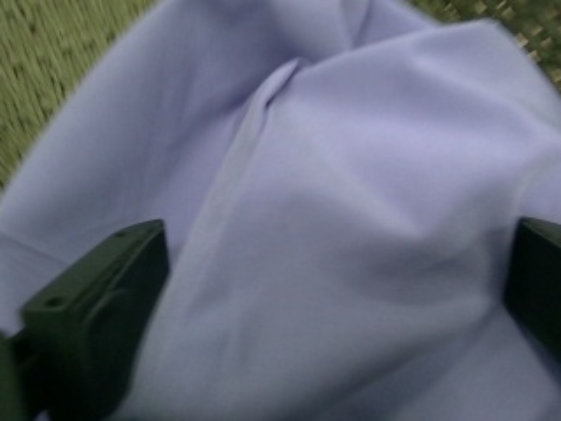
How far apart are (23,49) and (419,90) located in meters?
0.170

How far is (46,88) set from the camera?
6.62 inches

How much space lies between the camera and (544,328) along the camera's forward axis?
78 millimetres

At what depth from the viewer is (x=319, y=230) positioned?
85 mm

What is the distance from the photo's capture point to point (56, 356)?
5.9 cm

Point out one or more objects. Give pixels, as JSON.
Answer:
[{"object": "lilac cloth", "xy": [349, 202]}]

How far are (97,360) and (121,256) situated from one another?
0.066ft

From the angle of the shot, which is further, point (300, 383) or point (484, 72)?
point (484, 72)

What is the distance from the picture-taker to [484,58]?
0.110 m

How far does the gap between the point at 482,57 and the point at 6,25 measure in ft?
0.647

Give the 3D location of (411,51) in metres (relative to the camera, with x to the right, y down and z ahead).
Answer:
(0.038, -0.046, 0.108)

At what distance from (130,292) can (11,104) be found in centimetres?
13.7

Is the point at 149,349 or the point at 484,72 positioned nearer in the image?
the point at 149,349

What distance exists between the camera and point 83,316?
2.39 inches

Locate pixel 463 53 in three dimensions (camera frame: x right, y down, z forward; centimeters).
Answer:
(5.5, -4.7, 11.1)

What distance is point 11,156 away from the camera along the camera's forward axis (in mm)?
158

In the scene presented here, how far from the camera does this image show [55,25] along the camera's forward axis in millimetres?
177
